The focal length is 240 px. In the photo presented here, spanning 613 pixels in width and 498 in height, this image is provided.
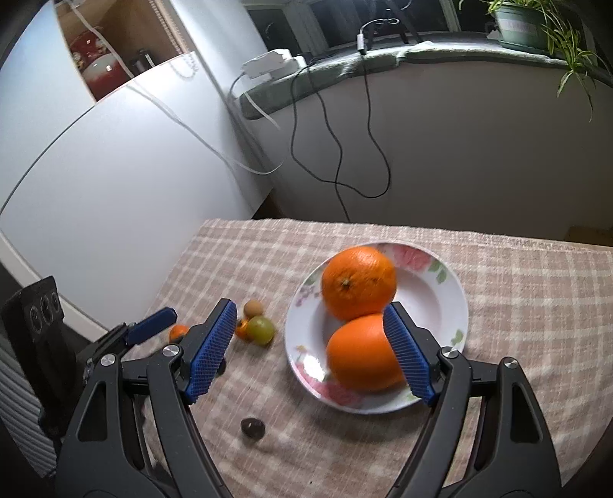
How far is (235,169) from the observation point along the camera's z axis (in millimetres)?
633

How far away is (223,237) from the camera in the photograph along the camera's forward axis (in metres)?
0.45

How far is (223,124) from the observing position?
570 millimetres

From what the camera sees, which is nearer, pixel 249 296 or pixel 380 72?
pixel 249 296

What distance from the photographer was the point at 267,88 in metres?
0.49

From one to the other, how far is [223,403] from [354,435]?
0.16 m

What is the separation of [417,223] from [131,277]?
29.41 inches

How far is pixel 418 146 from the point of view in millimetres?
457

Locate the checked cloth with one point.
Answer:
(517, 307)

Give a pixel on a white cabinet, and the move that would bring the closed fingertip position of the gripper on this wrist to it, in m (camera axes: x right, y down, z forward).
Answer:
(115, 192), offset (-0.393, -0.138, 0.225)

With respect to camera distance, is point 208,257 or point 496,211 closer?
point 208,257

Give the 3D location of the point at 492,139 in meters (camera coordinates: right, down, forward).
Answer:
(0.390, -0.217, 0.351)

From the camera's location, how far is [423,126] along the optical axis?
1.366 feet

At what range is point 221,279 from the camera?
0.37 m

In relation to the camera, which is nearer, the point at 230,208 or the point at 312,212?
the point at 230,208

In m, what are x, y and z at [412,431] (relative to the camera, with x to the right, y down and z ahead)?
(0.093, 0.170, 0.144)

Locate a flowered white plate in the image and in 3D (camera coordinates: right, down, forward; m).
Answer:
[441, 291], at (0.131, 0.049, 0.202)

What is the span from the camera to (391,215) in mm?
654

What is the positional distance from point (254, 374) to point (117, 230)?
394mm

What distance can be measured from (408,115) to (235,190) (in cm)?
49.0
